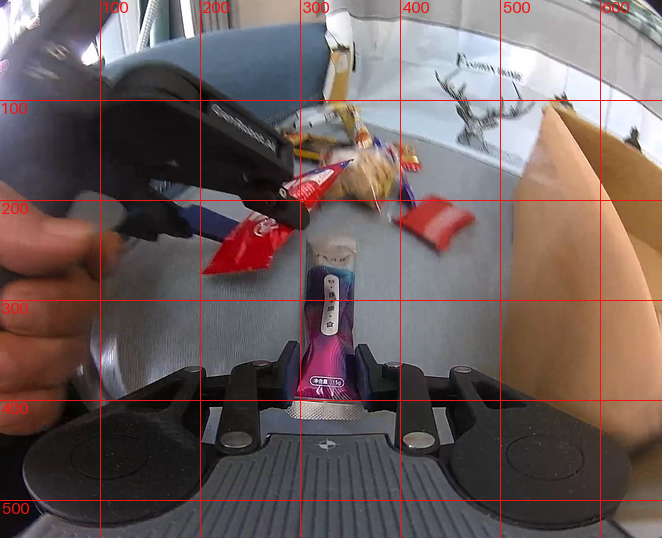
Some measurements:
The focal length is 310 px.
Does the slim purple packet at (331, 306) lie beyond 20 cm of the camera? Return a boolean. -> false
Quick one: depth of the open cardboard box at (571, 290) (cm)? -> 11.6 cm
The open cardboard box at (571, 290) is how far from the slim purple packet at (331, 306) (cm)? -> 11.8 cm
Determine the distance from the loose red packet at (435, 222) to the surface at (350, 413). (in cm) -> 20.9 cm
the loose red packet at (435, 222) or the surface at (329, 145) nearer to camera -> the loose red packet at (435, 222)
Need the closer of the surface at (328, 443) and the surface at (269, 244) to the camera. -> the surface at (328, 443)
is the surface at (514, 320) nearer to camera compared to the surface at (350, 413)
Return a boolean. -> false
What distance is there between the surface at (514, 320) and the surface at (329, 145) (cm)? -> 28.2 cm
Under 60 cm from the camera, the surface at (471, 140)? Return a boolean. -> true
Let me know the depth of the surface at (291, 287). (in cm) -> 22.5 cm
